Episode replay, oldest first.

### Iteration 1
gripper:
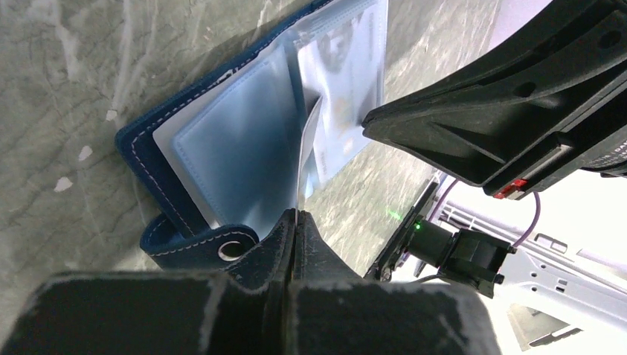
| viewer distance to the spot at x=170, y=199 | 112 mm |
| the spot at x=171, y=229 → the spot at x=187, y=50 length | 67 mm |
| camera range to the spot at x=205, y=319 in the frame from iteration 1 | 32 mm |
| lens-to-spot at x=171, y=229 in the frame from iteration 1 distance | 125 mm |

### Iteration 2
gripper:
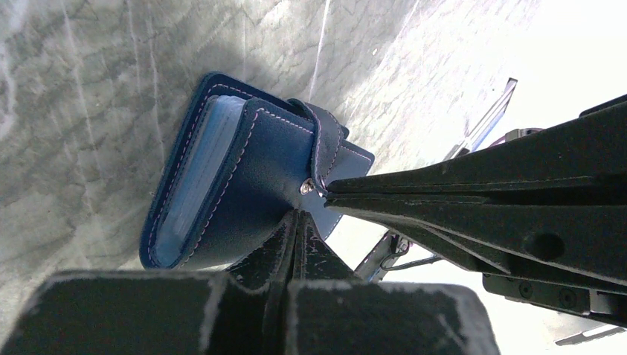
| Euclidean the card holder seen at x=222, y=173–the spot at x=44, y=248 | 57 mm |
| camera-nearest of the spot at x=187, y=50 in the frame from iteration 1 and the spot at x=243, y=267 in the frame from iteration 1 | the spot at x=243, y=267 in the frame from iteration 1 |
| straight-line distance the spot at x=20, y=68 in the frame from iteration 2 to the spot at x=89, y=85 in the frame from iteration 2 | 14 mm |
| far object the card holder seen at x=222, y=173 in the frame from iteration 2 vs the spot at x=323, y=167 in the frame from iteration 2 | the spot at x=323, y=167 in the frame from iteration 2 |
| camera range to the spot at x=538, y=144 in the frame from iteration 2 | 98 mm |
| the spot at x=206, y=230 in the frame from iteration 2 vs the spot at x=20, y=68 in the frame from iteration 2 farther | the spot at x=206, y=230 in the frame from iteration 2 |
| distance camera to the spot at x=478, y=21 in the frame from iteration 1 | 385 mm |
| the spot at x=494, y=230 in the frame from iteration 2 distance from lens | 101 mm |
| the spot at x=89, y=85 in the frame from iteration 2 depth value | 84 mm |
